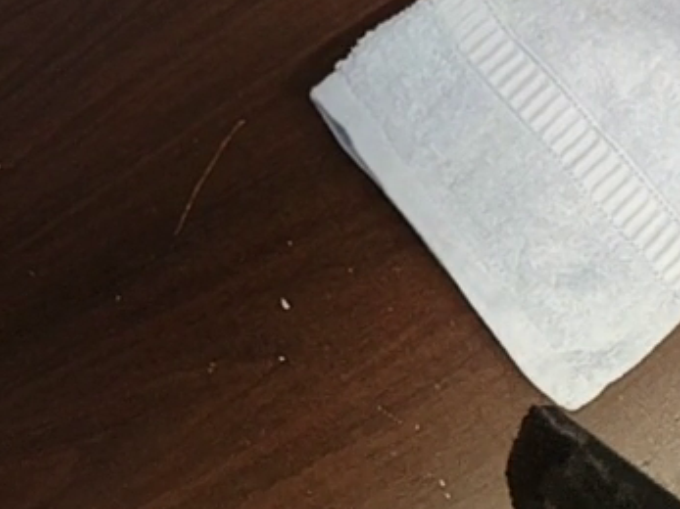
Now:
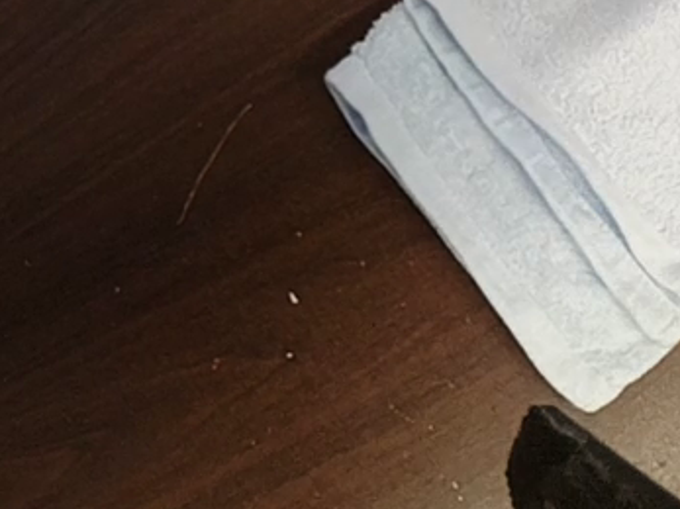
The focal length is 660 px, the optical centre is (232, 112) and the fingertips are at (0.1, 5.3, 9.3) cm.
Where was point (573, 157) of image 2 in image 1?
[555, 163]
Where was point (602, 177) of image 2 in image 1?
[583, 182]
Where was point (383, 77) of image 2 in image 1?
[365, 92]
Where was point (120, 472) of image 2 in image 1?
[121, 473]
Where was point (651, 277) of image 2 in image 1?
[631, 278]
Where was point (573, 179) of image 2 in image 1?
[554, 184]
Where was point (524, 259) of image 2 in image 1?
[504, 263]
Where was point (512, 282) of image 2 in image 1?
[494, 285]
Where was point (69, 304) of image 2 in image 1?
[72, 312]
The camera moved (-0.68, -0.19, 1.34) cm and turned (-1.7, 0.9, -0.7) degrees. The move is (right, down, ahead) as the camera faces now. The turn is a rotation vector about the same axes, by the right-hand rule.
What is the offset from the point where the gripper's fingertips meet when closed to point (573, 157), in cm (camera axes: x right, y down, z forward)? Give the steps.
In image 1: (555, 163)
Lens distortion: too large to triangulate
Depth by eye: about 21.5 cm
Right of the camera: about 12.2 cm
Down from the camera: about 1.6 cm
Offset = (right, down, depth) - fingertips = (12.2, 1.6, 21.5) - (0.1, 5.3, 9.3) = (12.1, -3.7, 12.2) cm
If I closed now, would that point be between the fingertips? no
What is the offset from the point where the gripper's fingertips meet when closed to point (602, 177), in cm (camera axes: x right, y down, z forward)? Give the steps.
In image 1: (583, 182)
Lens distortion: too large to triangulate
Depth by eye: about 21.0 cm
Right of the camera: about 13.2 cm
Down from the camera: about 2.3 cm
Offset = (right, down, depth) - fingertips = (13.2, 2.3, 21.0) - (0.1, 5.3, 9.3) = (13.1, -3.0, 11.7) cm
If I closed now, would that point be between the fingertips? no
